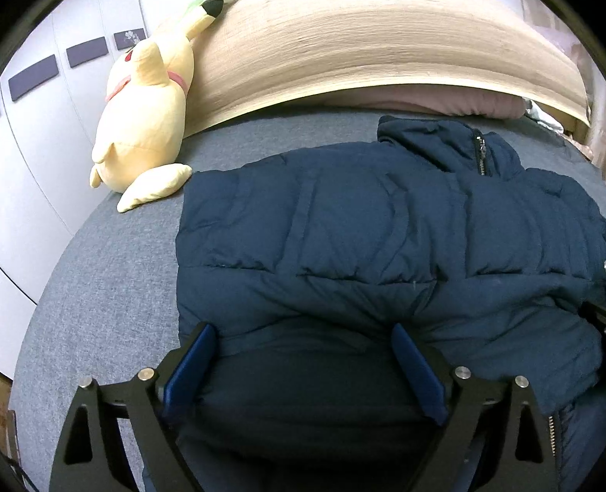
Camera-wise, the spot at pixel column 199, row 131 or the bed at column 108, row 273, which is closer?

bed at column 108, row 273

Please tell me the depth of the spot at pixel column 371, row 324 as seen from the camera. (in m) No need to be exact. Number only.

0.10

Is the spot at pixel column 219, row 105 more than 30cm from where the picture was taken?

Yep

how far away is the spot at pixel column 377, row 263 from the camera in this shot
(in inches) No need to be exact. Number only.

4

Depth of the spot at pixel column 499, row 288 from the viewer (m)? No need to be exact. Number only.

0.09

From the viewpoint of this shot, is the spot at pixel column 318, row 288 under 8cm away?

Nope

